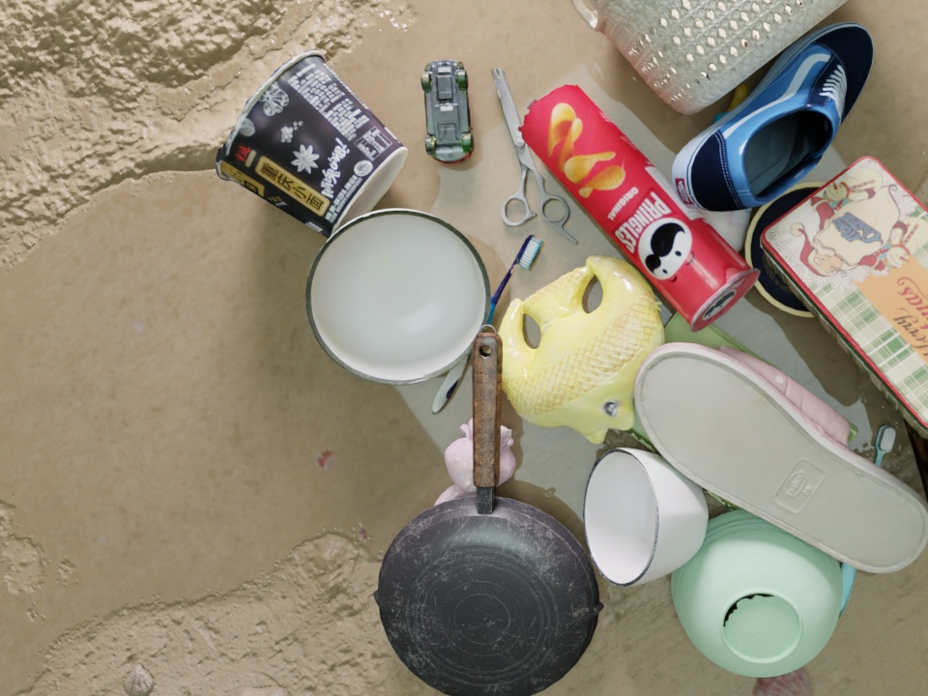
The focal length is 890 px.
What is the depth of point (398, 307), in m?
0.736
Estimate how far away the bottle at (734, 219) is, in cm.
77.3
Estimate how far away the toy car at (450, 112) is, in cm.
79.6
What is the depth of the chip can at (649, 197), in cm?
74.4
